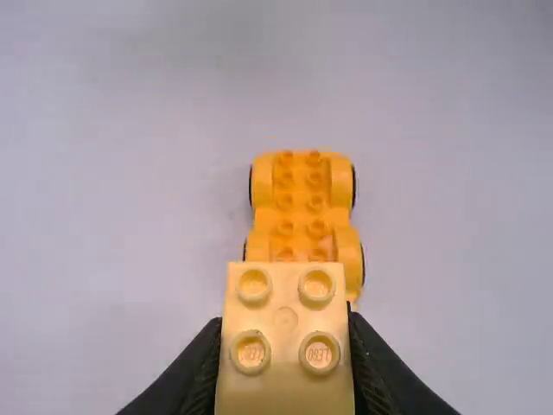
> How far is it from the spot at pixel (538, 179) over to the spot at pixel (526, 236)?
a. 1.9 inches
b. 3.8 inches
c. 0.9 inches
a
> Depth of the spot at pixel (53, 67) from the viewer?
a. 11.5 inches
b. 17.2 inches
a
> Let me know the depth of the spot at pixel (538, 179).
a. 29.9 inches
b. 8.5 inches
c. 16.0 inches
b
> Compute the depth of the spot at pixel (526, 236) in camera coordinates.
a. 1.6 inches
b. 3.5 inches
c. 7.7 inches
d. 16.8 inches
c
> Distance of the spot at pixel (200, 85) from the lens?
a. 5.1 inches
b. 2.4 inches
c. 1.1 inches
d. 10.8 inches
d
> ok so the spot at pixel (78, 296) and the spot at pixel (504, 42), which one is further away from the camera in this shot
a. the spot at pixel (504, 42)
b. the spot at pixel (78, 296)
a
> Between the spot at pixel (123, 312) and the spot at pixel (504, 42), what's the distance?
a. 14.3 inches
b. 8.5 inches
a
